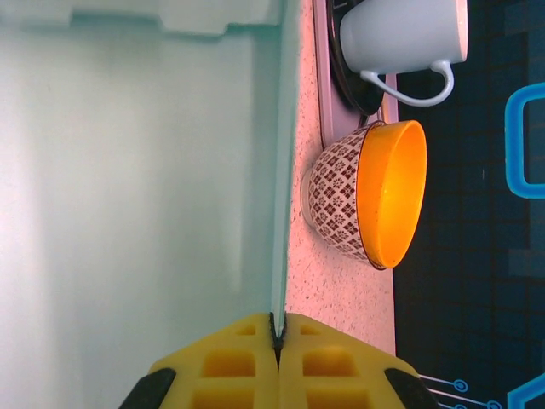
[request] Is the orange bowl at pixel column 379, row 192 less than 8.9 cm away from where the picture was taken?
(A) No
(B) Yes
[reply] A
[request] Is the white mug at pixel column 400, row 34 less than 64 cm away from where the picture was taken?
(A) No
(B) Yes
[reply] B
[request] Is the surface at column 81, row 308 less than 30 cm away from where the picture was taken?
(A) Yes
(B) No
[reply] A
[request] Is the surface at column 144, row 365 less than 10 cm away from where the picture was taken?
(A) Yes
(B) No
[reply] B
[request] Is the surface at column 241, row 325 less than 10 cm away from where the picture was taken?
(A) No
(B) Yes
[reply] B
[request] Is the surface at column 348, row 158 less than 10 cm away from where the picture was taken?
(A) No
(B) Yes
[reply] A
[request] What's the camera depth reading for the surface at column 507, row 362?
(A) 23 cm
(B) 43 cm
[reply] B
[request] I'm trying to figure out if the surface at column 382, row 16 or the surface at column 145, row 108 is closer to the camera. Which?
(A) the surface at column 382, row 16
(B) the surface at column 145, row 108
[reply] B
